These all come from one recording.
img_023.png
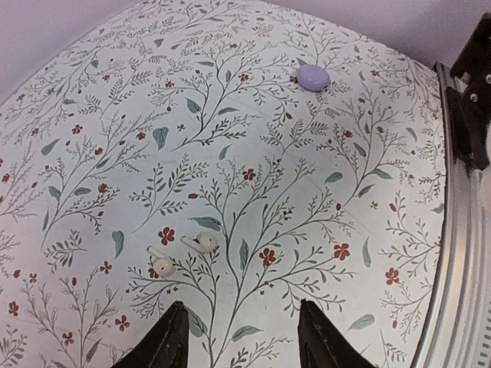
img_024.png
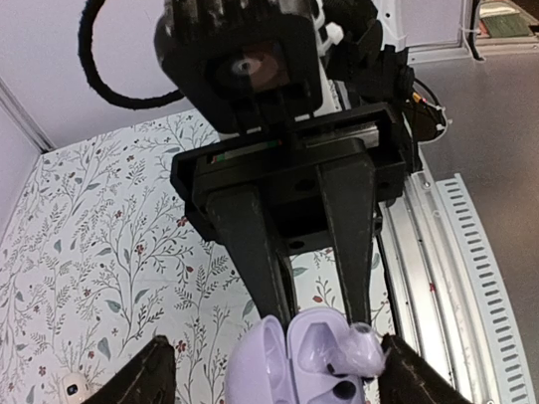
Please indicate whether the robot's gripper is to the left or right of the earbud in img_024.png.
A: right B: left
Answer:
B
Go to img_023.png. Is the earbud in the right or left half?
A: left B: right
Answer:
A
